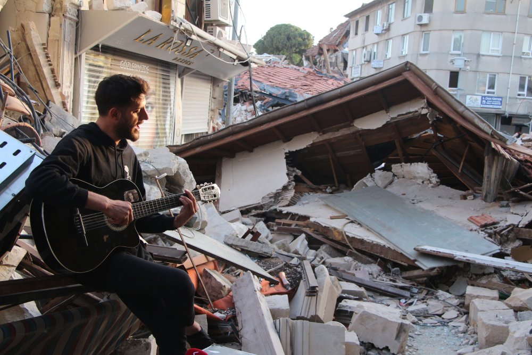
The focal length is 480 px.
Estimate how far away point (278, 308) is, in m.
4.43
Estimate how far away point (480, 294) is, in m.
5.77
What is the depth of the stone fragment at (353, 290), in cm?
578.9
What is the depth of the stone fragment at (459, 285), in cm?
643.0
